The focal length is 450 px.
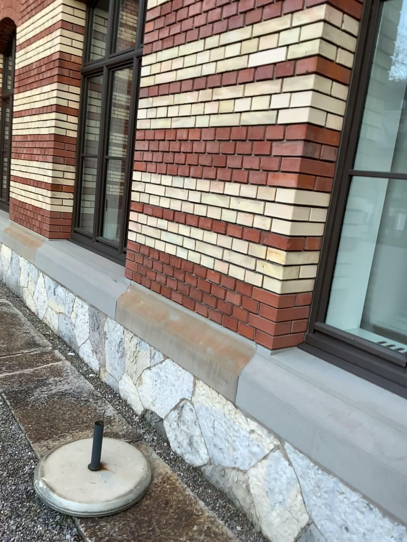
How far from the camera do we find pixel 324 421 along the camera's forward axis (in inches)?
70.7

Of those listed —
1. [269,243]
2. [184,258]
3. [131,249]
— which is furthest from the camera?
[131,249]

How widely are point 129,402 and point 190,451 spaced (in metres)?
0.70

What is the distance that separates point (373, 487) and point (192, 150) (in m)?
1.91

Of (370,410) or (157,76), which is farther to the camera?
(157,76)

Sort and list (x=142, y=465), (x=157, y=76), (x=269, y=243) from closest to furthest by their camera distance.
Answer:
(x=269, y=243)
(x=142, y=465)
(x=157, y=76)

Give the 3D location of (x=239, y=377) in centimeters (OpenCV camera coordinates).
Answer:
(18, 56, 222)

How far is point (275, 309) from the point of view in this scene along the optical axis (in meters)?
2.15

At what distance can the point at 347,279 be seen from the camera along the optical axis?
2514 millimetres

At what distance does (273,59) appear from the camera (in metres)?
2.12

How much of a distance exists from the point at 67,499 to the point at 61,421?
2.44ft

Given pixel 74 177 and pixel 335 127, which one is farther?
pixel 74 177

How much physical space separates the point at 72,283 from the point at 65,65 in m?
2.27

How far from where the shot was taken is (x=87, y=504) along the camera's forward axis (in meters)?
2.08

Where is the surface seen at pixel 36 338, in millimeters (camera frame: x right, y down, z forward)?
(-1499, 664, 4035)

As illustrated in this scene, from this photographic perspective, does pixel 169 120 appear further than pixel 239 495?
Yes

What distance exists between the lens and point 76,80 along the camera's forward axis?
14.8 ft

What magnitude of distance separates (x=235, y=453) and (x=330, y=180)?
1416 mm

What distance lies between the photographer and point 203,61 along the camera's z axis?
253cm

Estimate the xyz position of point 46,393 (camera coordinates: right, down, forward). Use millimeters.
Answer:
(-1087, 898, 3125)

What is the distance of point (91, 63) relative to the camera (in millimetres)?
4395

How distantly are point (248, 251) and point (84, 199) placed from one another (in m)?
3.01

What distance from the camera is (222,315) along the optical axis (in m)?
2.46
